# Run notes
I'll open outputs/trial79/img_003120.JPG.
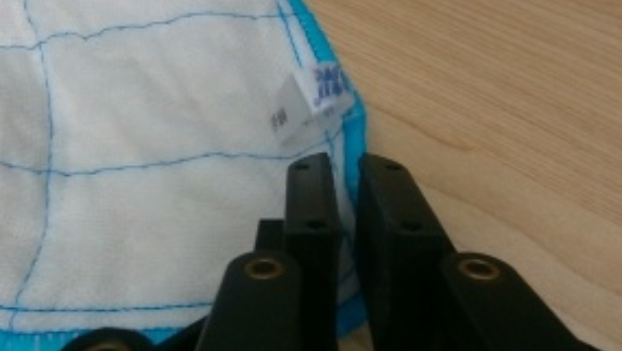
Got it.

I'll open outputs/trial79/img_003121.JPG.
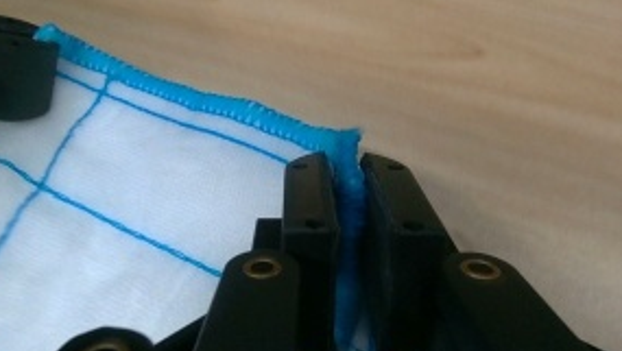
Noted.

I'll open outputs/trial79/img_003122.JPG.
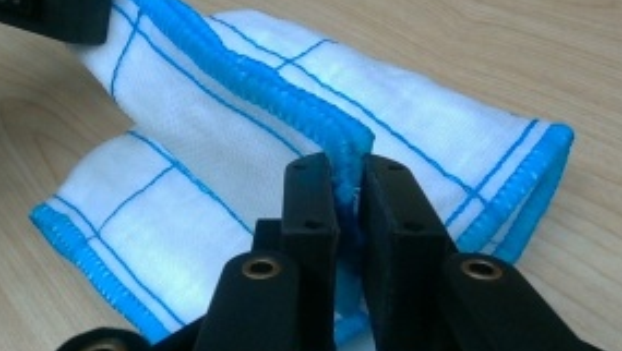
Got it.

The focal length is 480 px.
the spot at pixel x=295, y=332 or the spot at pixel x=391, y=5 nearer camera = The spot at pixel x=295, y=332.
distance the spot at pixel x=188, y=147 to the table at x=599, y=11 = 0.20m.
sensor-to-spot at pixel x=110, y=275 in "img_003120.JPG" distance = 0.09m.
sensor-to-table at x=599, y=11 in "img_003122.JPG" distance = 0.22m.
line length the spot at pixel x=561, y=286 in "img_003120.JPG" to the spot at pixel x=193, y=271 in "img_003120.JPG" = 0.09m.
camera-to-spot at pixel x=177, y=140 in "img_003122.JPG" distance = 0.14m.
